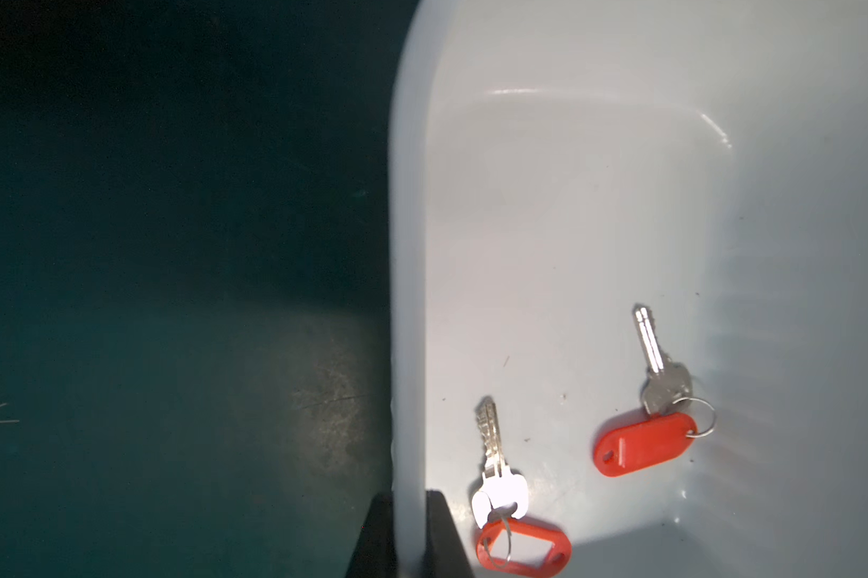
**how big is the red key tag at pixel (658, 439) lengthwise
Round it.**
About 2 inches.

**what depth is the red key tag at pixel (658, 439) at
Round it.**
About 6 inches.

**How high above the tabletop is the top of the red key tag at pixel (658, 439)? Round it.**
About 1 inch.

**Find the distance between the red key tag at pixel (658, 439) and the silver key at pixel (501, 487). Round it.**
About 3 inches.

